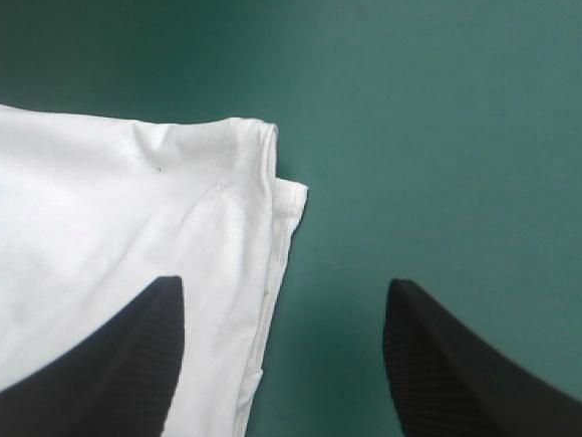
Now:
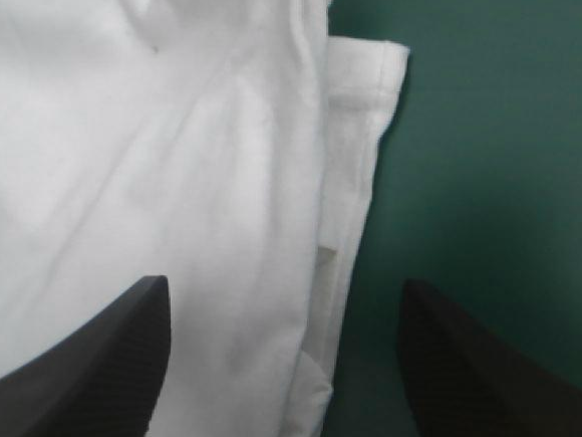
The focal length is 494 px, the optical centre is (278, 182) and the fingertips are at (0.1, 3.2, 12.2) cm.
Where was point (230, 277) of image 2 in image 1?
[217, 300]
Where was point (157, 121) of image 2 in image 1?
[160, 213]
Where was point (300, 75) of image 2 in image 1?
[264, 198]
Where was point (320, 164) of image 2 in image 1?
[270, 243]
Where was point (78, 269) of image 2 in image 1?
[103, 304]
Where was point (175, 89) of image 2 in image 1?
[176, 196]
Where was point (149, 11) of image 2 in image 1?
[161, 148]
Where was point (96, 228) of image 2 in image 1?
[121, 276]
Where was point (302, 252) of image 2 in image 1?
[259, 287]
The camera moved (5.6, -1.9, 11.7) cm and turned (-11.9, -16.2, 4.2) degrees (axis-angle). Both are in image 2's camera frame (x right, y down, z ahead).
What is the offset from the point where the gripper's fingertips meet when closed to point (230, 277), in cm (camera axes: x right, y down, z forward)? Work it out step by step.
Match in image 1: (217, 300)
Lens distortion: small
With the camera's turn undone = (217, 300) rotated by (11.9, 16.2, -4.2) degrees = (363, 194)
Disparity in x = 363 - 230 = 133 px
Pixels from centre = 363 - 278 = 85 px
Depth = (focal length · move right - pixels from centre · move ahead) / disparity = (494 · 5.6 - 85 · 11.7) / 133 = (2766.4 - 994.5) / 133 = 1771.9 / 133 = 13.3 cm
Right of the camera = (x - centre x) · depth / focal length = (230 - 278) · 13.3 / 494 = -1.3 cm
Down from the camera = (y - centre y) · depth / focal length = (277 - 182) · 13.3 / 494 = 2.6 cm
Offset = (right, down, depth) - fingertips = (-1.3, 2.6, 13.3) - (0.1, 3.2, 12.2) = (-1.4, -0.6, 1.1) cm
Between the fingers? maybe
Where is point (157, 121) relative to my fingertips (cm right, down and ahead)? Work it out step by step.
Match in image 1: (160, 213)
Lens distortion: small
With the camera's turn undone = (160, 213) rotated by (11.9, 16.2, -4.2) degrees = (301, 113)
Disparity in x = 301 - 157 = 144 px
Pixels from centre = 301 - 278 = 23 px
Depth = (focal length · move right - pixels from centre · move ahead) / disparity = (494 · 5.6 - 23 · 11.7) / 144 = (2766.4 - 269.1) / 144 = 2497.3 / 144 = 17.3 cm
Right of the camera = (x - centre x) · depth / focal length = (157 - 278) · 17.3 / 494 = -4.2 cm
Down from the camera = (y - centre y) · depth / focal length = (121 - 182) · 17.3 / 494 = -2.1 cm
Offset = (right, down, depth) - fingertips = (-4.2, -2.1, 17.3) - (0.1, 3.2, 12.2) = (-4.3, -5.3, 5.1) cm
Between the fingers? no
